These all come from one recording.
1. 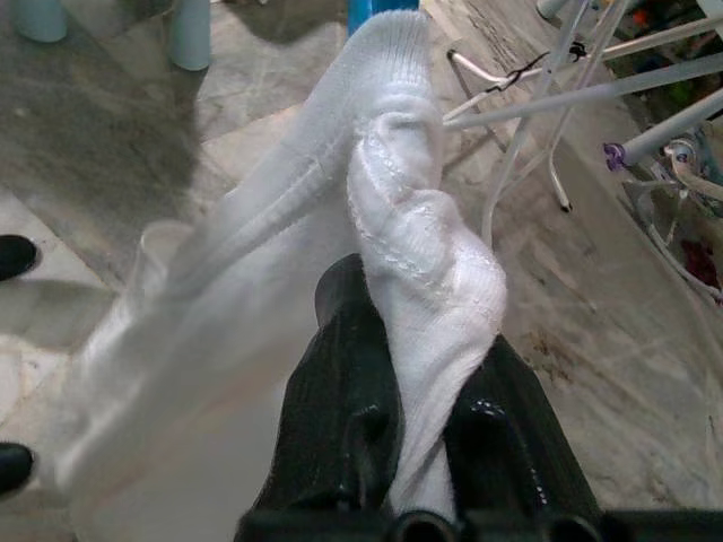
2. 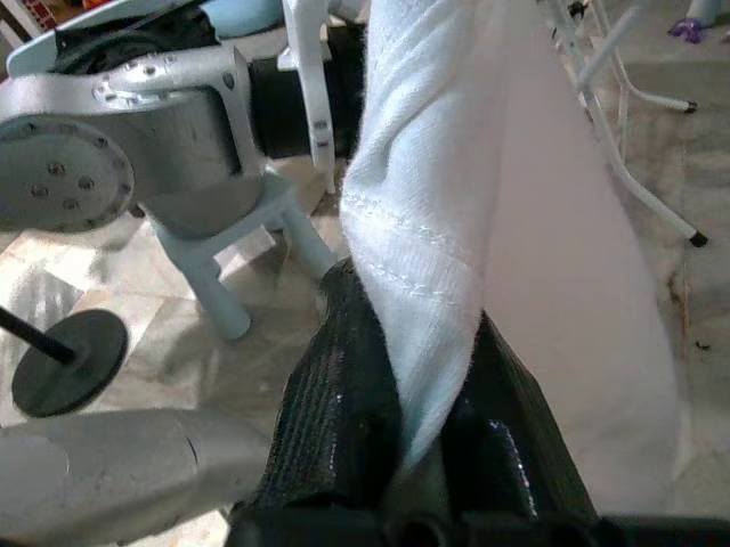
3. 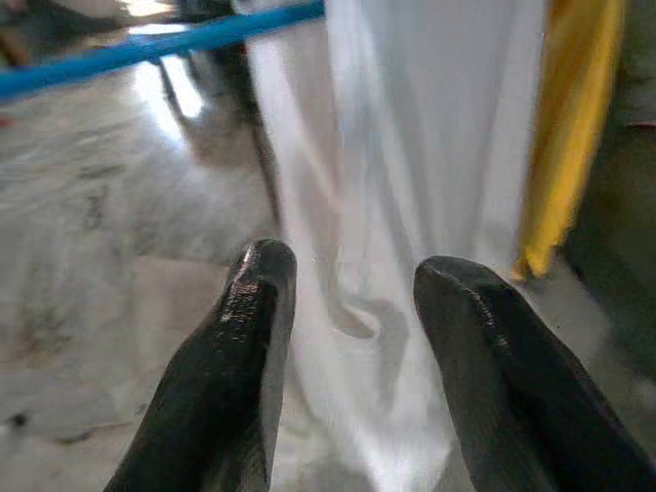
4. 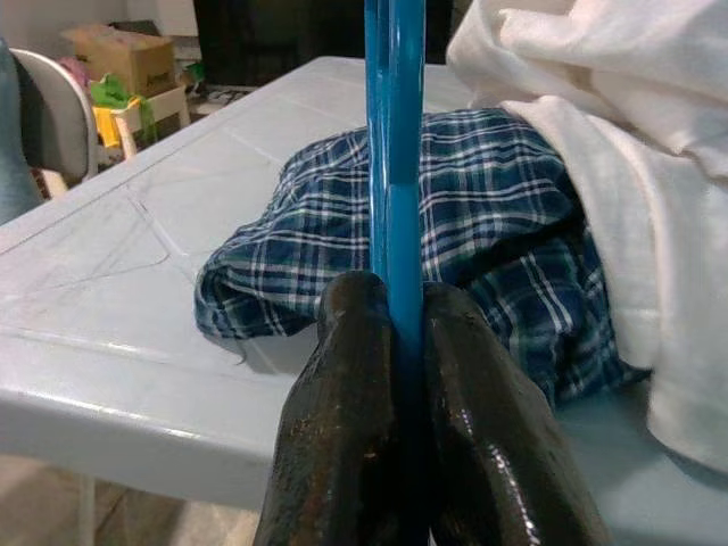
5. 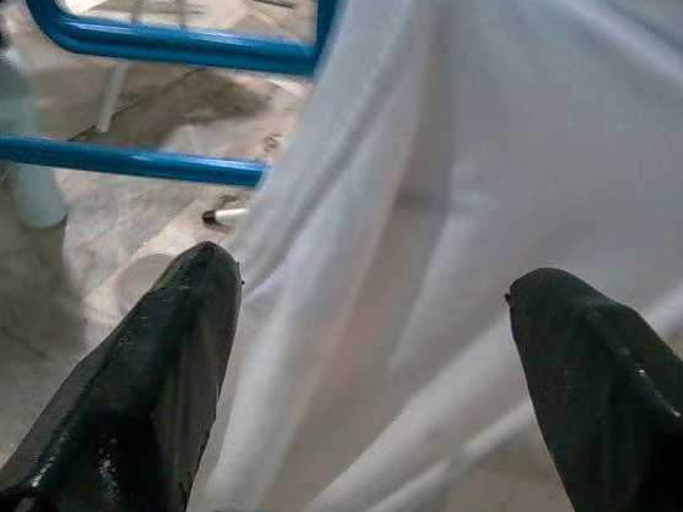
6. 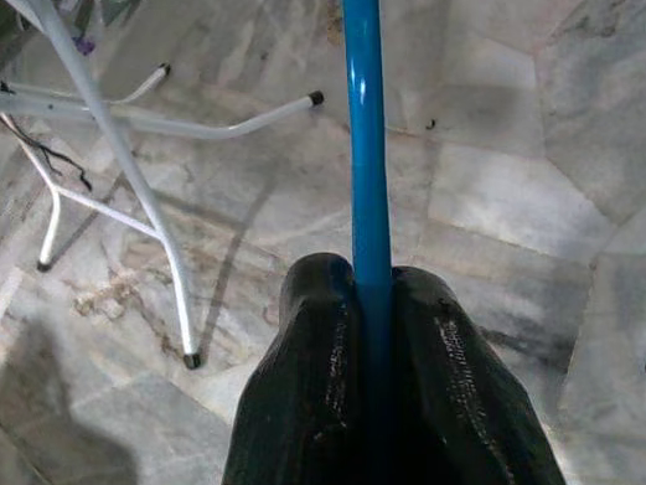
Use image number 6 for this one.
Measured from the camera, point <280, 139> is 105.9cm away.
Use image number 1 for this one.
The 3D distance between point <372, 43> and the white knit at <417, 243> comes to 4.7cm.
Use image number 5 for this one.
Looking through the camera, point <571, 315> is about 8.0cm away.
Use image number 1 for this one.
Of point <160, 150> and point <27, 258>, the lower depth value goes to point <27, 258>.
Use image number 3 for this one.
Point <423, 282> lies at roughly 9.5cm from the camera.
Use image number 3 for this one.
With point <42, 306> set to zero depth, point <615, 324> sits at -21.4cm.
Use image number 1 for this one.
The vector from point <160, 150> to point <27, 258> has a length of 30.0cm.
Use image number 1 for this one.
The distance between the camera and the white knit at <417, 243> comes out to 6.3cm.
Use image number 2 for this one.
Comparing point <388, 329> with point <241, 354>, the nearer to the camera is point <388, 329>.
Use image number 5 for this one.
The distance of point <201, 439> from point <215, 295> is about 2.2cm.
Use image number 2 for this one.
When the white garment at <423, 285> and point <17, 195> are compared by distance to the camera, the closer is the white garment at <423, 285>.
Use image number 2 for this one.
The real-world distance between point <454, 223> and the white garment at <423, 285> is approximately 0.9cm.
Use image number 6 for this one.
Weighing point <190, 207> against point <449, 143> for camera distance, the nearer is point <449, 143>.
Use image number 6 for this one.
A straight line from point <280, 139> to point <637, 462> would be 82.0cm long.
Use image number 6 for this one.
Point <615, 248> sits 73.0cm from the camera.
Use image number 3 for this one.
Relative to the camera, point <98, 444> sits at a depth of 83.8cm.
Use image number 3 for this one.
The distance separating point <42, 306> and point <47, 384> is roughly 25.3cm.
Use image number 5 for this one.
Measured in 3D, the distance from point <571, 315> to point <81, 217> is 105.9cm.
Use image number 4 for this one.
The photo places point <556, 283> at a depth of 16.0cm.
